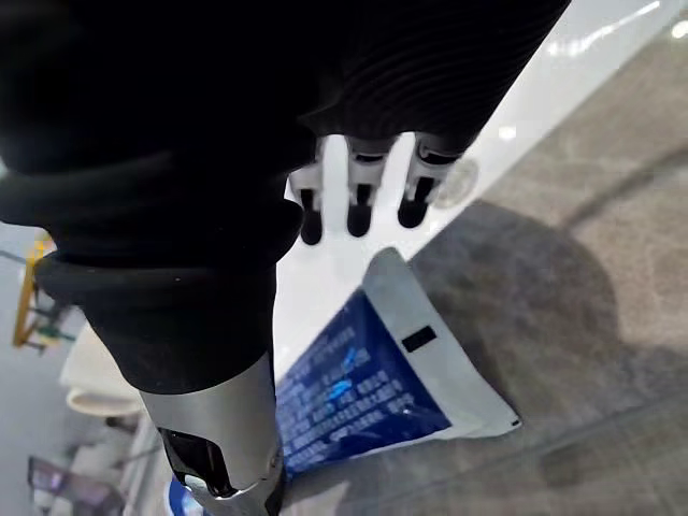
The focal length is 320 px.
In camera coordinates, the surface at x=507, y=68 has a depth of 6.2 cm.
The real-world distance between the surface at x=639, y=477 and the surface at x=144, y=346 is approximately 13.0 cm.
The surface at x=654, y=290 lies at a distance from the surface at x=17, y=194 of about 15.9 cm.
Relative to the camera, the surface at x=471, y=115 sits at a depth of 7.2 cm.
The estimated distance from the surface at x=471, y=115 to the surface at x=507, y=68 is 1.2 cm.
